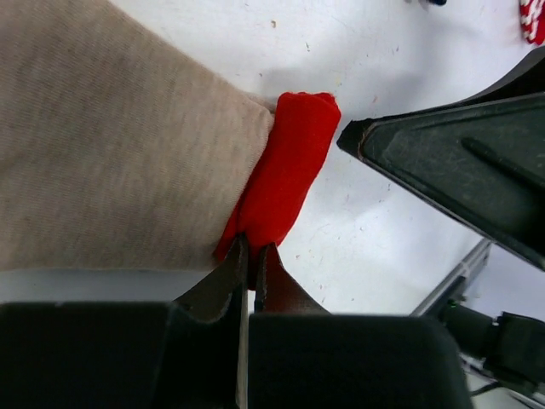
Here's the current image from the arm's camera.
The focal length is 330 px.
Prompt: What's the range from the camera to point (114, 238)?
Options: 21.6 cm | 3.3 cm | 6.2 cm | 11.5 cm
Response: 11.5 cm

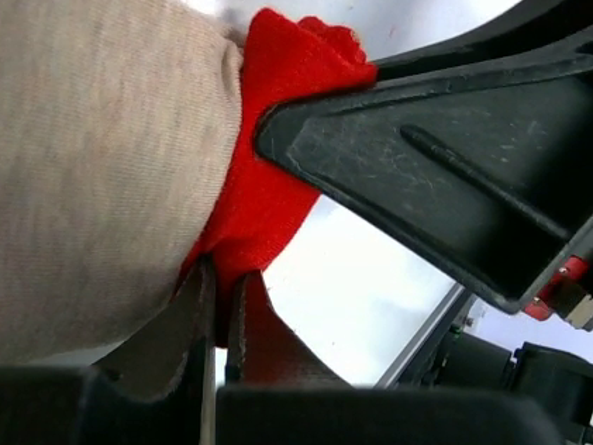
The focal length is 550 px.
Prompt: What's the range from the camera to point (141, 231)?
Options: 11.9 cm | 23.4 cm
Response: 11.9 cm

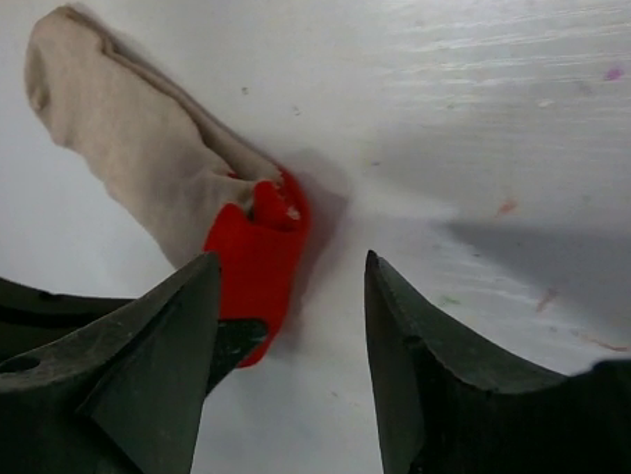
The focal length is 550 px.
Prompt: What's the range from the camera to point (594, 202)?
Options: 6.1 cm | 4.2 cm | 8.9 cm | 12.9 cm
Response: 12.9 cm

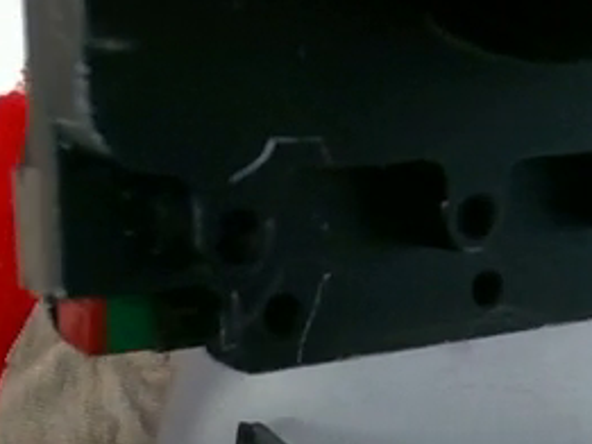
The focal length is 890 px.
Prompt: What's the range from the camera to point (434, 340)?
Options: 14.6 cm | 7.6 cm
Response: 7.6 cm

